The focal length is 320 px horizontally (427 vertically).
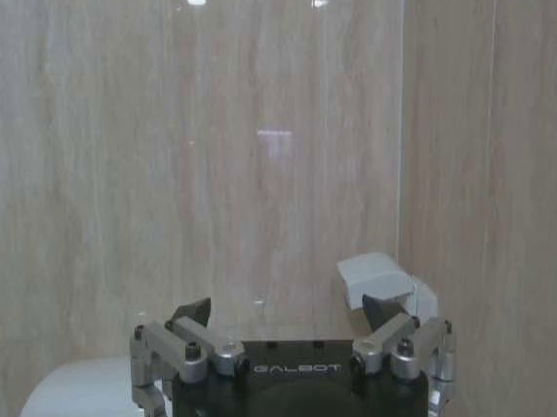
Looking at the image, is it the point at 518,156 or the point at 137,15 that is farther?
the point at 137,15

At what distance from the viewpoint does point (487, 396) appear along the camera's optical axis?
1.339 ft

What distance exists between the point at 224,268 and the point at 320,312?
19.1 cm

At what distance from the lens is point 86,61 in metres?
0.565

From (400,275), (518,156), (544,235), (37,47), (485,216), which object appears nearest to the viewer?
(544,235)

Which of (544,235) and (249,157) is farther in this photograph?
(249,157)

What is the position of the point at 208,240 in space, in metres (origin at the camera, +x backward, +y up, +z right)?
(-0.591, -0.044, -0.132)

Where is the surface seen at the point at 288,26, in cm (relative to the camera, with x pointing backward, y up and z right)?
(-58.0, 25.5, 1.9)

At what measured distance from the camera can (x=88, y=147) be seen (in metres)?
0.574

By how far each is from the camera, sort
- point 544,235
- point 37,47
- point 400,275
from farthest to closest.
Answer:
point 37,47
point 400,275
point 544,235

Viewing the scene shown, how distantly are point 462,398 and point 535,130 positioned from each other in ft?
1.002

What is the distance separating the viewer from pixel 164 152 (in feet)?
1.911

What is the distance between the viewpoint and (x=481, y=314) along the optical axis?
0.415m

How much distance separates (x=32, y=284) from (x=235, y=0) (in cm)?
54.7

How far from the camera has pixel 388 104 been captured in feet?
1.930

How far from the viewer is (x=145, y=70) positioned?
573 mm

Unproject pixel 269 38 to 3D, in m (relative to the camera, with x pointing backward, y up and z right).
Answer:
(-0.580, 0.238, -0.016)

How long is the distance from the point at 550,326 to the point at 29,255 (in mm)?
781

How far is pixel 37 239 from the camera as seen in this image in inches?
22.48

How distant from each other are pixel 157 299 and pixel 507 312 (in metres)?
0.553

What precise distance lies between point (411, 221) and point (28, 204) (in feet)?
2.356

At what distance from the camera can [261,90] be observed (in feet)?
1.912

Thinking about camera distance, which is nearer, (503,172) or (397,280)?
(503,172)
